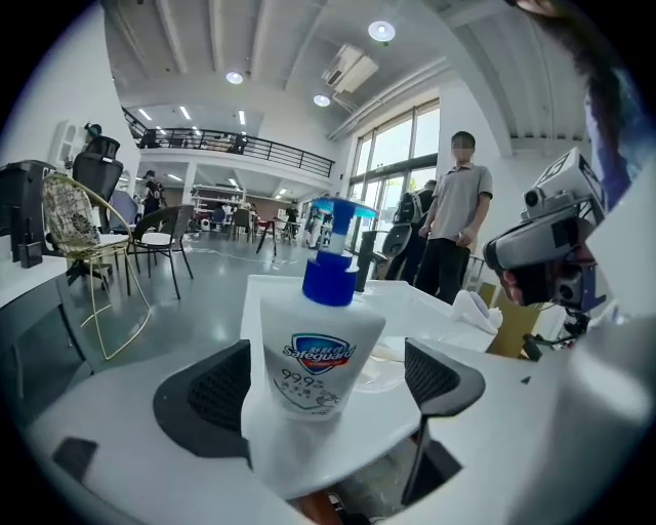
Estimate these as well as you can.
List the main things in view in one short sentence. In view are a white bottle with a blue pump, black gripper fingers, white tables, several chairs, a few people, large windows, a railed balcony and ceiling lights.
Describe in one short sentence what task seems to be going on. A gripper with two black fingers seems to be picking up or placing a white pump bottle at a white table.
Determine whether the soap bottle at pixel (320, 354) is located at a distance greater than 4cm from the camera. yes
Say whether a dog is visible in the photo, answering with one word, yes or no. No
Let me know the depth of the spot at (267, 250). Measure in centimeters. approx. 309cm
